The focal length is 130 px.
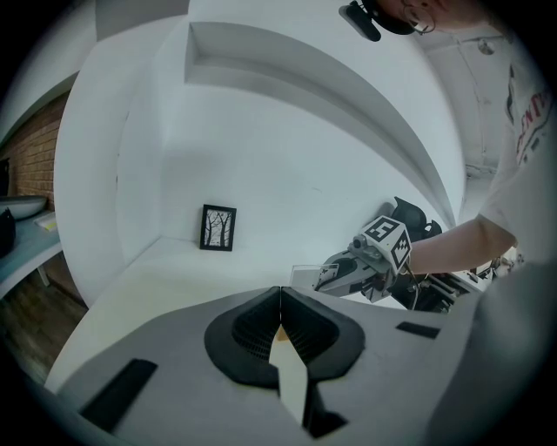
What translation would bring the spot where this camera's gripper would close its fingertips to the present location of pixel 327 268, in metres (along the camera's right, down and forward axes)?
(0.072, 0.024, 0.093)

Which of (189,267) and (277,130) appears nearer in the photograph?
(189,267)

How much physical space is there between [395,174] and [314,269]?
881mm

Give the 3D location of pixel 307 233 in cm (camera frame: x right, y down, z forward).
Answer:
(12.1, 5.1, 55.4)

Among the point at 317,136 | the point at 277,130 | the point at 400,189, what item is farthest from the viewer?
the point at 400,189

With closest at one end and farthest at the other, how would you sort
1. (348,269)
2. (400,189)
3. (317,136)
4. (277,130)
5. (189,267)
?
(348,269), (189,267), (277,130), (317,136), (400,189)

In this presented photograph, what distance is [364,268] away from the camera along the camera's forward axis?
19.5 cm

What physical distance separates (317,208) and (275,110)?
1.353ft

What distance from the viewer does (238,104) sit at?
1.136 feet

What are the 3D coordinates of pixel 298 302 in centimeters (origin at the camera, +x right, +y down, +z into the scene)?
(1.3, 5.7, 8.3)

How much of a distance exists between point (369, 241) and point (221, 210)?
0.42m

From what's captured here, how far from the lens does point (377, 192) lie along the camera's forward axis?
62.0cm

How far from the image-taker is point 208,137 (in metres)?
0.35

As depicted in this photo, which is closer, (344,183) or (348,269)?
(348,269)

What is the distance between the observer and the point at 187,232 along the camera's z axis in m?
0.41

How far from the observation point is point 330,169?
1.663 ft

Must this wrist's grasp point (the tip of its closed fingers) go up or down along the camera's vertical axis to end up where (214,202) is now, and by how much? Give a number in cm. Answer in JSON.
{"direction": "up", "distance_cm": 12.0}

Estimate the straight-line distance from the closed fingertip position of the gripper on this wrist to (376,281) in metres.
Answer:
0.20

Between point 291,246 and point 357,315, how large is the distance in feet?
1.64

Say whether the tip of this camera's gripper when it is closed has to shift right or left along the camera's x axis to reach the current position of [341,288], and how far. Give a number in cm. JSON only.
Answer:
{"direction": "right", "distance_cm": 9.1}

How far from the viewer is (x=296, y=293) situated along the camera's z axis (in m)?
0.10

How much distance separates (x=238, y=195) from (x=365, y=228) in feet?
1.27

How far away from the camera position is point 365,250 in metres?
0.21

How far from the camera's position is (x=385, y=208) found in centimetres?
67.0

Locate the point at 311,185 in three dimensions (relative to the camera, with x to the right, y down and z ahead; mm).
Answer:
(125, -146, 502)

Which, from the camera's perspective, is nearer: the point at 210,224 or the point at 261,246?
the point at 210,224

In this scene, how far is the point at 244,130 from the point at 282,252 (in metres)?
0.48
